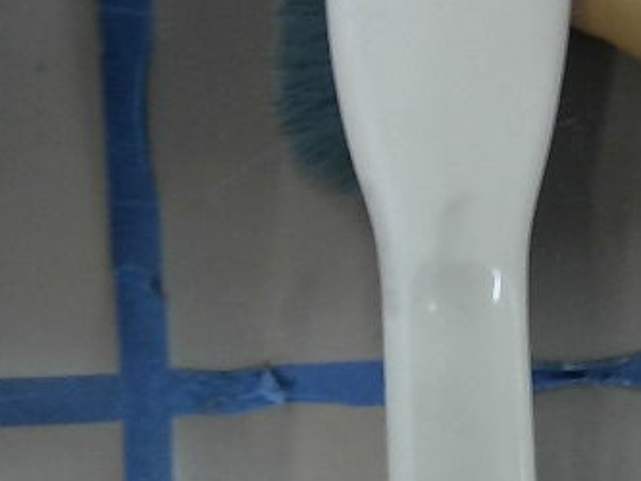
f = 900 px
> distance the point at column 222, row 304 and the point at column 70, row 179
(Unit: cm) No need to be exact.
4 centimeters
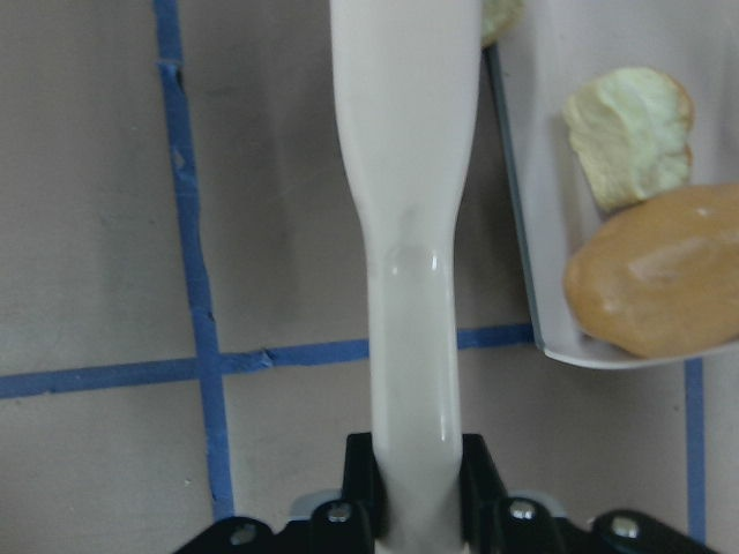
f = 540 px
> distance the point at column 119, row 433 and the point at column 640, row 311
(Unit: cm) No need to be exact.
23 centimeters
